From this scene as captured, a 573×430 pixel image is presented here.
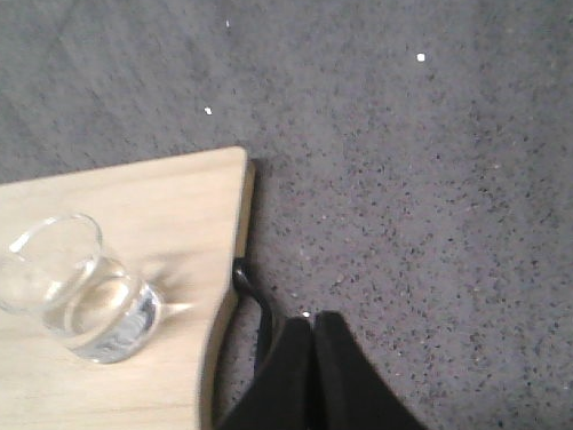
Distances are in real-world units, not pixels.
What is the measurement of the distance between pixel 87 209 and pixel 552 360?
26.5 cm

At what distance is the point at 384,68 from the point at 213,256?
0.593 feet

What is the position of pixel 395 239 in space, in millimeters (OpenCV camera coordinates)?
(57, 13, 289)

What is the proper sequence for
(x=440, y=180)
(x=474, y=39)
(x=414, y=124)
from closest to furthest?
1. (x=440, y=180)
2. (x=414, y=124)
3. (x=474, y=39)

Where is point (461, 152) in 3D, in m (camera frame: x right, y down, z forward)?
(0.099, -0.035, 0.312)

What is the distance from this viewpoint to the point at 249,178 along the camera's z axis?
33.4 centimetres

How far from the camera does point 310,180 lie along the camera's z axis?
13.10 inches

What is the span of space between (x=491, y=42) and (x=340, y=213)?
6.37 inches

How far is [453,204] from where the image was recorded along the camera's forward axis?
0.960ft

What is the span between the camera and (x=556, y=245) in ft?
0.857

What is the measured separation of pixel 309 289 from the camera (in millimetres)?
286

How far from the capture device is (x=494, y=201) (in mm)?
286

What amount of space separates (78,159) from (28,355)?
0.162 meters

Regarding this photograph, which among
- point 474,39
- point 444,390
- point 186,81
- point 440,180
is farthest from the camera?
point 186,81

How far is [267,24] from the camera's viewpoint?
451 mm

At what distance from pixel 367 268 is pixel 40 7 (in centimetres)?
48.9

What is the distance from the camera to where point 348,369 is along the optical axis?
0.091 m

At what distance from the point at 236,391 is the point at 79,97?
11.84 inches

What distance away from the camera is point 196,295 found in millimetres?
281

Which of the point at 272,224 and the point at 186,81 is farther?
the point at 186,81

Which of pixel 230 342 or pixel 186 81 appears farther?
pixel 186 81

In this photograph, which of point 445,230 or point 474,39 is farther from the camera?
point 474,39

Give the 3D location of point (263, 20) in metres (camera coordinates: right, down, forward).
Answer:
(-0.019, -0.159, 0.458)
